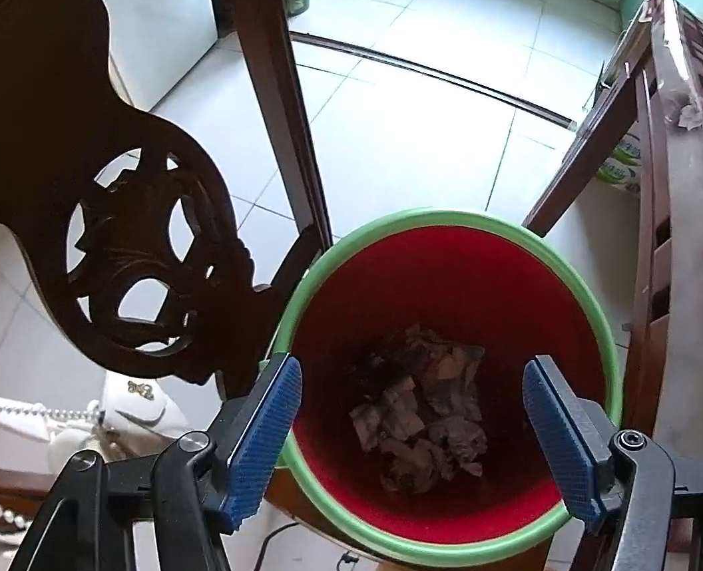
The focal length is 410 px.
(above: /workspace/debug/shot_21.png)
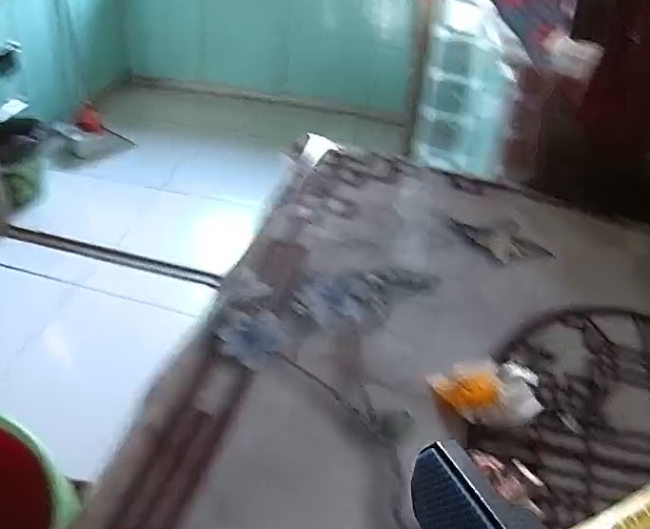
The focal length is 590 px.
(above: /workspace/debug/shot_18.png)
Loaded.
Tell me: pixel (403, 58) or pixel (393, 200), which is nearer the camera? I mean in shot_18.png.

pixel (393, 200)

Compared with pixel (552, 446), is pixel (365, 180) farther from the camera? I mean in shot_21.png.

yes

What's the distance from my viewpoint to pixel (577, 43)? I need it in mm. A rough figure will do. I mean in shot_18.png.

1048

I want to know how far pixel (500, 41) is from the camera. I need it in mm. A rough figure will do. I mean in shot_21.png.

1398

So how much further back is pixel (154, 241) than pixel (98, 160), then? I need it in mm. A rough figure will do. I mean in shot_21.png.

59

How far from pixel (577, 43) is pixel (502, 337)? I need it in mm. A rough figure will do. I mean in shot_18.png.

798

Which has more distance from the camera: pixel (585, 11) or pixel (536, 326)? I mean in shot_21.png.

pixel (585, 11)

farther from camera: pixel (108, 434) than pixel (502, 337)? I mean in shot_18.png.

yes

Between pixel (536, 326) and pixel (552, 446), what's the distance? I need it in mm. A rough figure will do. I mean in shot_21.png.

259

